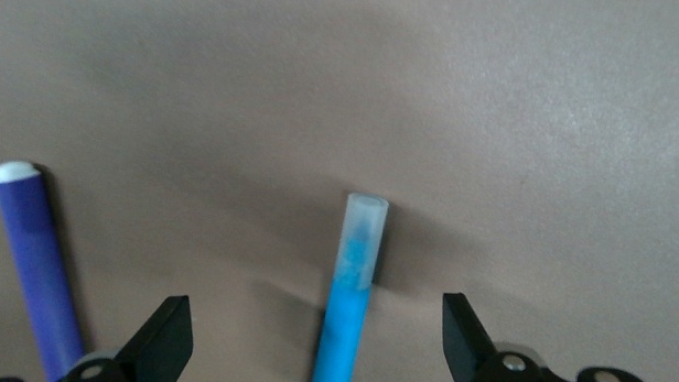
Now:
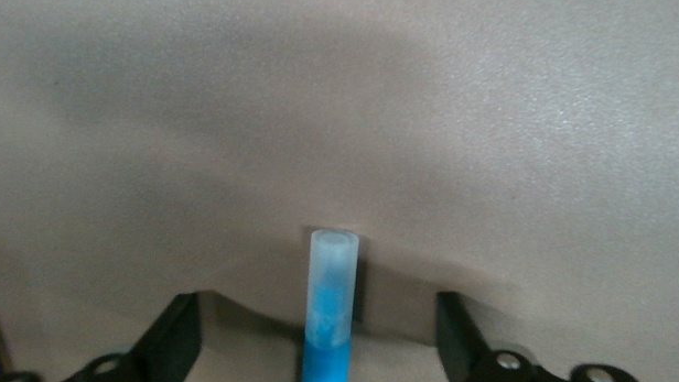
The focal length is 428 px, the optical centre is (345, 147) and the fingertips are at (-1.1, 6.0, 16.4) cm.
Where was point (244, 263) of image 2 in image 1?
[286, 214]
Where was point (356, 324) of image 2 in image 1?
[376, 275]
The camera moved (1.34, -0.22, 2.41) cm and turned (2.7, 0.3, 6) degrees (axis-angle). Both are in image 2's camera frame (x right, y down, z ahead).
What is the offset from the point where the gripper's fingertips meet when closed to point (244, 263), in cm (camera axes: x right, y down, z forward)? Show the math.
Same point in image 1: (286, 214)
Lens distortion: small
Without the rotation = (286, 214) rotated by (-2.7, -0.3, -6) degrees = (292, 241)
Disparity in x = 292 - 244 = 48 px
Pixels from centre = 292 - 345 = -53 px
Depth = (focal length × move right - pixels from centre × move ahead) / disparity = (428 × 1.34 - (-53) × 2.41) / 48 = (573.52 - (-127.73)) / 48 = 701.25 / 48 = 14.6 cm
Right of the camera = (x - centre x) × depth / focal length = (244 - 345) × 14.6 / 428 = -3.4 cm
Down from the camera = (y - centre y) × depth / focal length = (263 - 147) × 14.6 / 428 = 4.0 cm
From the fingertips = (right, down, depth) - fingertips = (-3.4, 4.0, 14.6) - (-1.1, 6.0, 16.4) = (-2.3, -2.0, -1.8) cm
Between the fingers? no
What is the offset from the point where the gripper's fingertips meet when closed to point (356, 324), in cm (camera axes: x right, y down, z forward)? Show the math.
Same point in image 1: (376, 275)
Lens distortion: small
Without the rotation = (376, 275) rotated by (-2.7, -0.3, -6) degrees = (389, 293)
Disparity in x = 389 - 356 = 33 px
Pixels from centre = 389 - 345 = 44 px
Depth = (focal length × move right - pixels from centre × move ahead) / disparity = (428 × 1.34 - 44 × 2.41) / 33 = (573.52 - 106.04) / 33 = 467.48 / 33 = 14.2 cm
Right of the camera = (x - centre x) × depth / focal length = (356 - 345) × 14.2 / 428 = 0.4 cm
Down from the camera = (y - centre y) × depth / focal length = (324 - 147) × 14.2 / 428 = 5.9 cm
From the fingertips = (right, down, depth) - fingertips = (0.4, 5.9, 14.2) - (-1.1, 6.0, 16.4) = (1.5, -0.1, -2.2) cm
Between the fingers? yes
